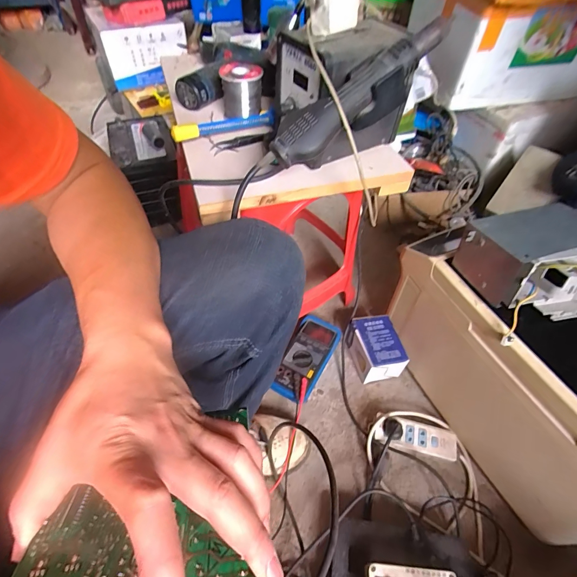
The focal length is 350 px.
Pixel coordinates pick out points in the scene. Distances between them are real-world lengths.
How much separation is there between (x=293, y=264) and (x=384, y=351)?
17.91 inches

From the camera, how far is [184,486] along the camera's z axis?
0.188 metres

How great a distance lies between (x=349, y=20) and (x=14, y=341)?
545mm

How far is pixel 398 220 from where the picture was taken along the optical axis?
103.6 cm

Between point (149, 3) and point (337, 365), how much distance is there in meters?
1.195

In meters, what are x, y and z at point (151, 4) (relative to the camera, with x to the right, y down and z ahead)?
(-0.419, -0.867, 1.056)

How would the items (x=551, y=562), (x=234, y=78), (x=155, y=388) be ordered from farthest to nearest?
(x=551, y=562) → (x=234, y=78) → (x=155, y=388)

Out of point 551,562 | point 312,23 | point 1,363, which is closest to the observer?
point 1,363

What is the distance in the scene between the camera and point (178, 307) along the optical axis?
0.306m

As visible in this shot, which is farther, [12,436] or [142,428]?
[12,436]

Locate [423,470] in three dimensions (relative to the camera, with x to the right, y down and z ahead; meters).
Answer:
(0.254, 0.343, 0.652)

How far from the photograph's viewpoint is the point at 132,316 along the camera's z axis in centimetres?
25.4

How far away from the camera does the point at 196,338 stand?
12.57 inches

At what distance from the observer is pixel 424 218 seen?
1013 millimetres

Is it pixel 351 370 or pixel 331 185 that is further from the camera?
pixel 351 370

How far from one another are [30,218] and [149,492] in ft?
4.066

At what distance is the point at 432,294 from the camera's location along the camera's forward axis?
1.974 feet

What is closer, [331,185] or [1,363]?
[1,363]

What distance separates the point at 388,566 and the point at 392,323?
42.6cm

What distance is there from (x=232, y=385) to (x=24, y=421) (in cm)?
18.3

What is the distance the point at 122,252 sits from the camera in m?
0.290

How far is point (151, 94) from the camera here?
1.108 meters

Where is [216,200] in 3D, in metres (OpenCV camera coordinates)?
(-0.090, -0.111, 0.436)
